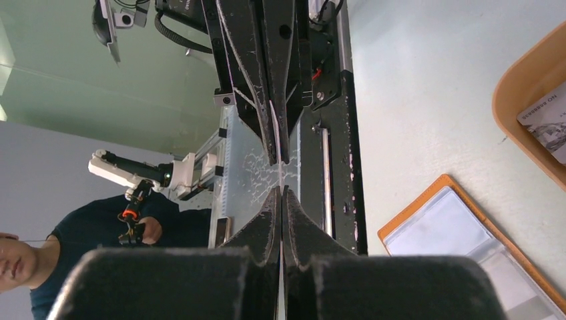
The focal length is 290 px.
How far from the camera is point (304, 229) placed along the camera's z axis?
9.0 centimetres

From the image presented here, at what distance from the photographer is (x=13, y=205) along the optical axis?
150.2cm

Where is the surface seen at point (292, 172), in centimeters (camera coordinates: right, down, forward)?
(1.2, 2.2, 52.4)

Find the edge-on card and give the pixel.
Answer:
[280, 175]

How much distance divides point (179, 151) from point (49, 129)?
2.519 ft

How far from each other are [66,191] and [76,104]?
0.504 meters

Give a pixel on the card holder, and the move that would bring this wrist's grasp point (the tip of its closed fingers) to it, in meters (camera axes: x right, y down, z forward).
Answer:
(454, 233), offset (0.155, 0.050, 0.111)

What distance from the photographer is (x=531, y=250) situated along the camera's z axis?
21.8 cm

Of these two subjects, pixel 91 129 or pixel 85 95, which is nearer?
pixel 85 95

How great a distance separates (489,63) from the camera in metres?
0.272

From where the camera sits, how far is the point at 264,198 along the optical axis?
1.940 feet

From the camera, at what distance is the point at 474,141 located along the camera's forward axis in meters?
0.269

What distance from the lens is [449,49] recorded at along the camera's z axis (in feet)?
1.015

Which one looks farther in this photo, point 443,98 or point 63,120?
point 63,120

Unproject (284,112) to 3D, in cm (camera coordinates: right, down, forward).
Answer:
(-0.1, -2.8, 16.9)

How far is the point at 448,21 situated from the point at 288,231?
341mm

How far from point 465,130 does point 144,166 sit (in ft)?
3.279

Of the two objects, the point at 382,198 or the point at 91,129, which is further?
the point at 91,129

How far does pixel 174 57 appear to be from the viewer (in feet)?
4.525
